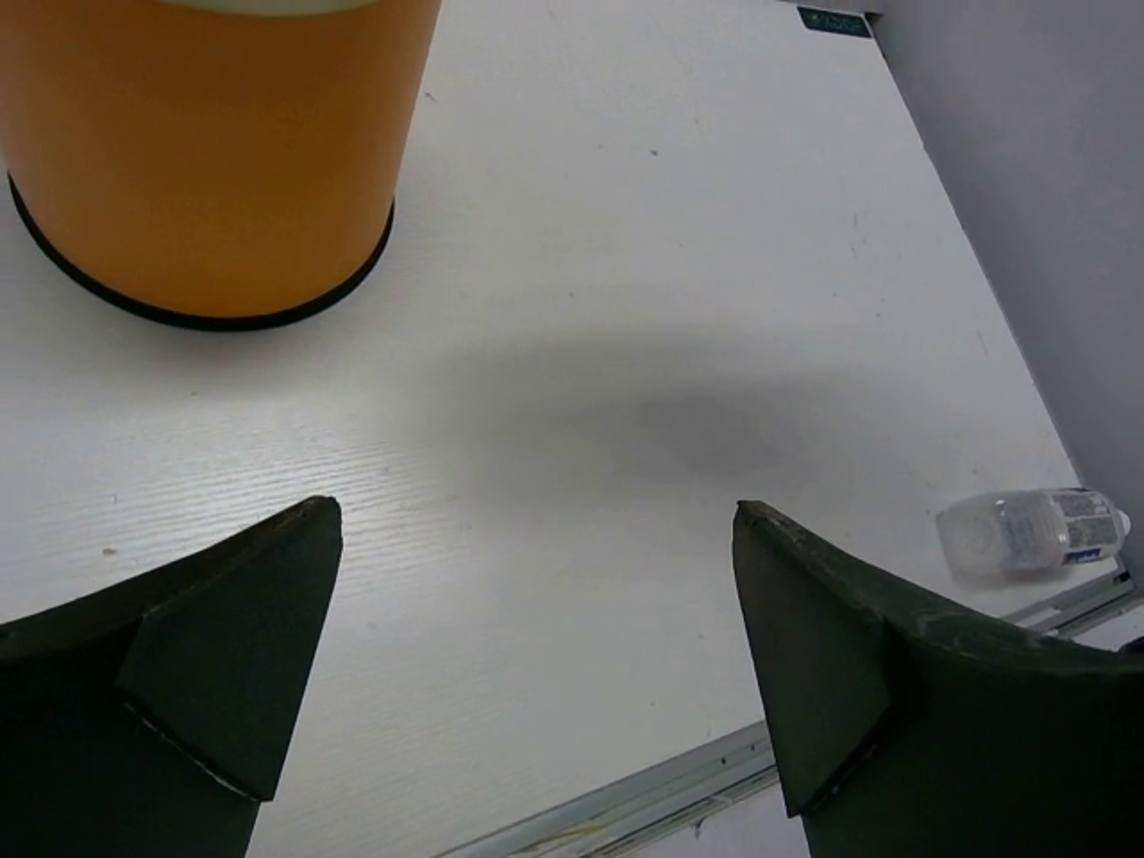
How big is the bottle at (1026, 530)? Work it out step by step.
True size: about 17.1 cm
Endpoints: (943, 542), (1127, 516)
Size in the image = sqrt((1127 - 943)^2 + (542 - 516)^2) = 186 px
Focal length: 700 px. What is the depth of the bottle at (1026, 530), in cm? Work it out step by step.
Depth = focal length * true size / size in the image = 700 * 17.1 / 186 = 64.4 cm
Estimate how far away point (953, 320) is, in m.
0.724
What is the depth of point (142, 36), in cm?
24.3
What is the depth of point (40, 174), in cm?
34.0
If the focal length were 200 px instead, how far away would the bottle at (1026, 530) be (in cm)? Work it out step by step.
Depth = focal length * true size / size in the image = 200 * 17.1 / 186 = 18.4 cm
